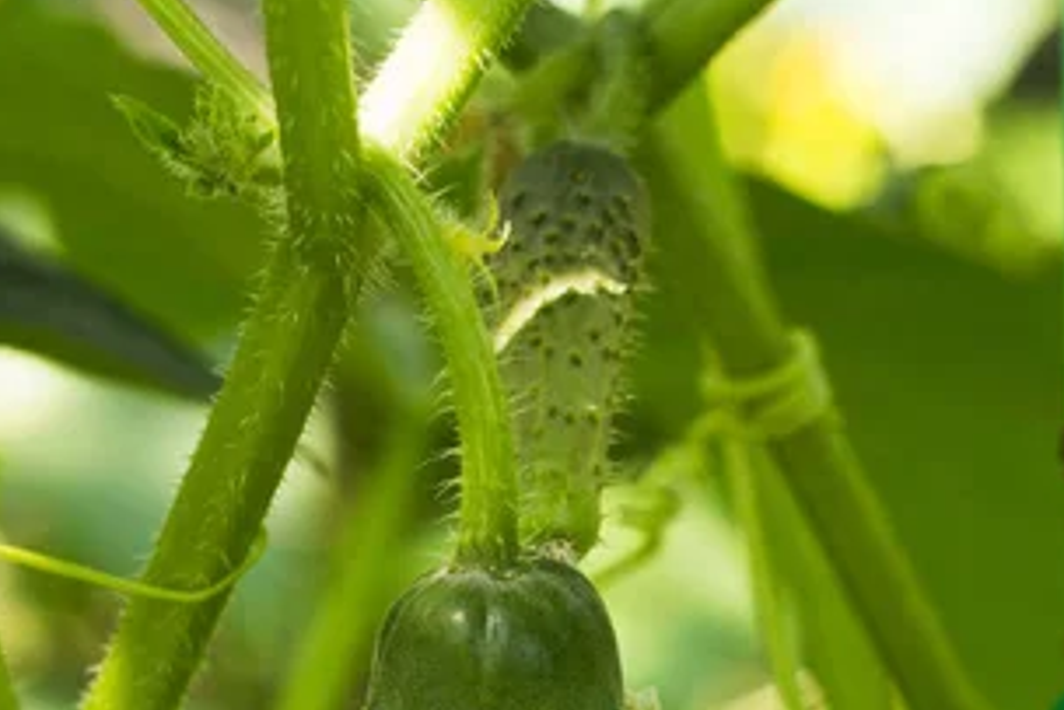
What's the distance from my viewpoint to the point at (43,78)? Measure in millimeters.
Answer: 656 millimeters or so.
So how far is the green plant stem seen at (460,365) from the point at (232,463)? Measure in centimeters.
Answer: Straight line: 3.3 centimeters.
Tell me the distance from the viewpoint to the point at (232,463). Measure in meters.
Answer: Depth: 0.416 meters.
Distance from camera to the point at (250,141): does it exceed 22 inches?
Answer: No
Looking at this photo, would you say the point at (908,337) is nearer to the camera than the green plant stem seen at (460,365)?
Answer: No
